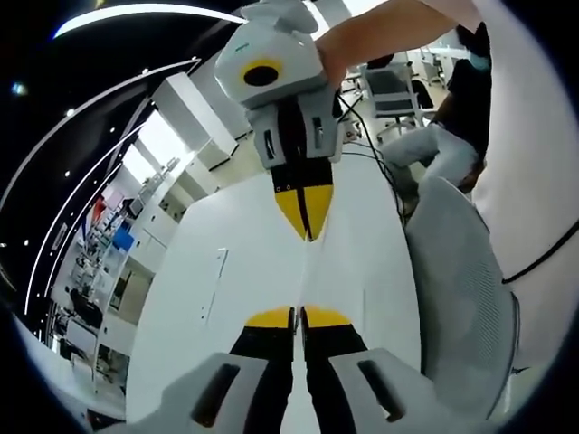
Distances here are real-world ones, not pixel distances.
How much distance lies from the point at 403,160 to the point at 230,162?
3835 mm

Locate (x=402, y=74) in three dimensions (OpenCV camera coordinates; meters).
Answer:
(0.949, -1.255, 1.132)

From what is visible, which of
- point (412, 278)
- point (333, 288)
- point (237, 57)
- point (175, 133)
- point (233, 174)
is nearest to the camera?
point (237, 57)

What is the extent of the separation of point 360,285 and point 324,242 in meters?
0.157

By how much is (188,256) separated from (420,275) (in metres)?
0.888

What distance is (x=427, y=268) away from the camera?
0.311 meters

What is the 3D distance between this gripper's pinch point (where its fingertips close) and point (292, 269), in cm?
37.5

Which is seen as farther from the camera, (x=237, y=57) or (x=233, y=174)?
(x=233, y=174)

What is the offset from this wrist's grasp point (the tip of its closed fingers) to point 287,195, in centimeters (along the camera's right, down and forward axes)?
(-0.4, -6.8, 3.6)

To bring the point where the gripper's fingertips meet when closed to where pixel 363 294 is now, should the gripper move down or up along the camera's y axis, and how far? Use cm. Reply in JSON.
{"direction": "down", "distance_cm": 11.2}

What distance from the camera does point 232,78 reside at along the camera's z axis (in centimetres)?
9.8

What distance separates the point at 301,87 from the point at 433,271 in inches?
14.83

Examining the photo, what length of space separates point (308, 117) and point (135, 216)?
15.313ft

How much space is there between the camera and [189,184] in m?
2.939

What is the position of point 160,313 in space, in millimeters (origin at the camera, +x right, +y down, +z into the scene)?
(-596, 430, 616)

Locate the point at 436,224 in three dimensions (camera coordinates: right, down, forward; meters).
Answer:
(0.271, 0.015, 0.292)

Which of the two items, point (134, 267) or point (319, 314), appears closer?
point (319, 314)

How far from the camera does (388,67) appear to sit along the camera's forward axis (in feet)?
3.750

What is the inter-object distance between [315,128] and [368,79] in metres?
1.820

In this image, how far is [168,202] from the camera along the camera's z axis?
10.816 ft

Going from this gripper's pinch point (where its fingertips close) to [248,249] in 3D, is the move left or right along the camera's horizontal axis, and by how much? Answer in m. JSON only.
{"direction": "left", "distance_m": 0.152}

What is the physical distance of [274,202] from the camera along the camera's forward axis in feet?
2.376

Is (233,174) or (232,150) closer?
(233,174)

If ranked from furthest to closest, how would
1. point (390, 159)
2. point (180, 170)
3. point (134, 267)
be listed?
point (180, 170), point (134, 267), point (390, 159)

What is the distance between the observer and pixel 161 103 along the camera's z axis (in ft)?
10.158

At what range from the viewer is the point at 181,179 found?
285.5 cm

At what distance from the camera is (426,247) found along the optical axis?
322 mm
